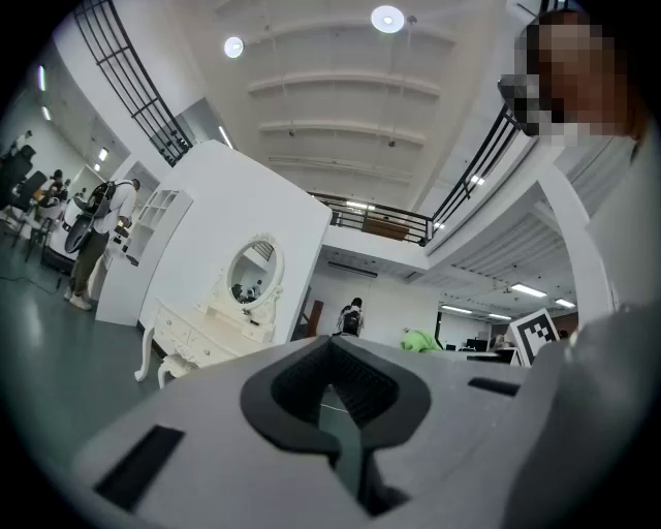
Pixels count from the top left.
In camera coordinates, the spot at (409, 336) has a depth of 20 centimeters.
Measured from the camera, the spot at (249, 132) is 421 centimeters away.
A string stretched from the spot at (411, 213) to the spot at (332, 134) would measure 354 centimeters.
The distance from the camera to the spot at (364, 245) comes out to 314 centimeters.
